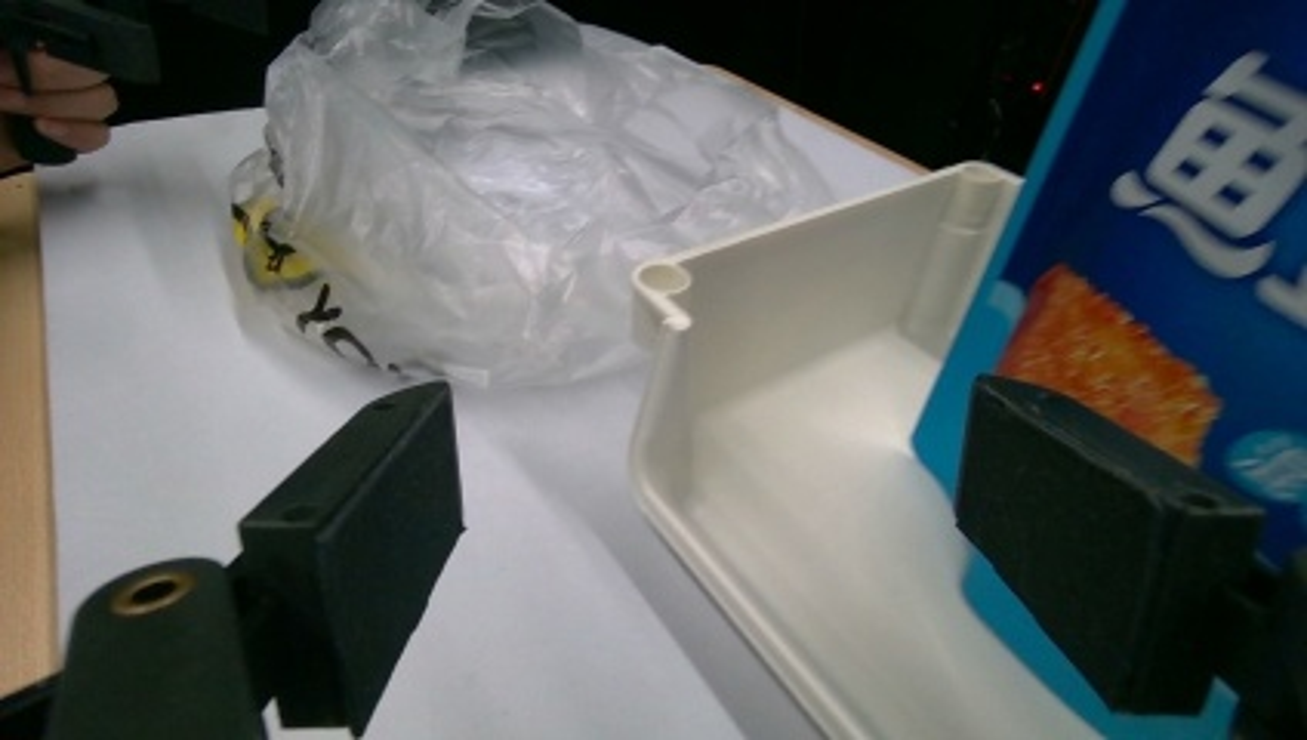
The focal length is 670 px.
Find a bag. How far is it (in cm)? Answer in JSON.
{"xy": [507, 152], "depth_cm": 42.9}
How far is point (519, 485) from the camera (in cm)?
25.0
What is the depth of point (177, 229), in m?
0.36
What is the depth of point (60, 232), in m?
0.35
